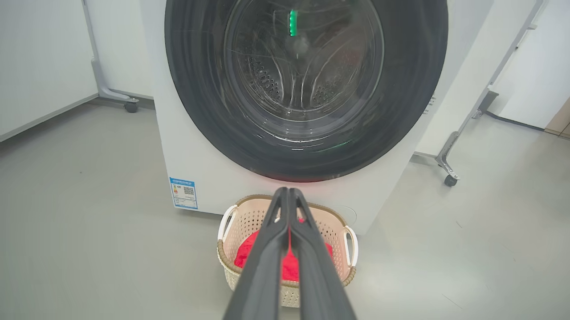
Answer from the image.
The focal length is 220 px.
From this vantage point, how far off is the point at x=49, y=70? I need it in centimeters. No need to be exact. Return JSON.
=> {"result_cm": 79}
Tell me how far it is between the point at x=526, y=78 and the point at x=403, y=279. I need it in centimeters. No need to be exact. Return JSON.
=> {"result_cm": 331}
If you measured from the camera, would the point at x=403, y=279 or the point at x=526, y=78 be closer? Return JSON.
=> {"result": "point at x=403, y=279"}
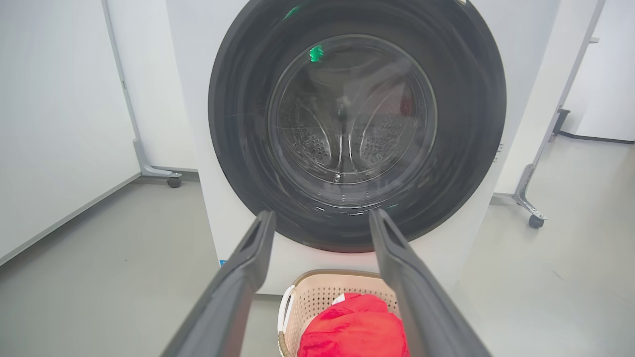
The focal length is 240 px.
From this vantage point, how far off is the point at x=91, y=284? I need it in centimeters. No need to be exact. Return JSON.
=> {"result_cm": 62}
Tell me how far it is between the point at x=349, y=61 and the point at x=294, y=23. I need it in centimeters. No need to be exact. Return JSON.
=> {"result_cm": 11}
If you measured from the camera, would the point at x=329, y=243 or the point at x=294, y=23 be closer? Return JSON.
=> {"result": "point at x=294, y=23"}
